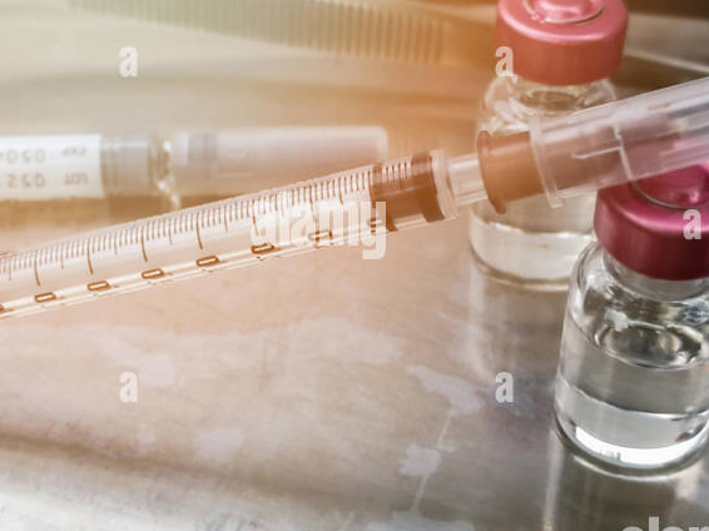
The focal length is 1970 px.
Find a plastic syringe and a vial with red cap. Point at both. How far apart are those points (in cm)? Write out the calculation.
Plastic syringe: at (352, 203), depth: about 22.9 cm
Vial with red cap: at (654, 317), depth: about 21.6 cm
Difference across the image: about 3.5 cm
Depth difference = 22.9 - 21.6 = 1.3 cm
Straight-line distance = sqrt(difference across the image^2 + depth difference^2) = sqrt(3.5^2 + 1.3^2) = 3.7 cm
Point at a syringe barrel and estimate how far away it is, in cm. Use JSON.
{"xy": [129, 258], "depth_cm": 23.1}
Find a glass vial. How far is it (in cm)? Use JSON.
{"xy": [535, 89], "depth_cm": 24.0}
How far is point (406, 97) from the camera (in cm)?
27.9
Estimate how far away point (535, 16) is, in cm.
22.2
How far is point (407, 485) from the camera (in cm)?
22.0
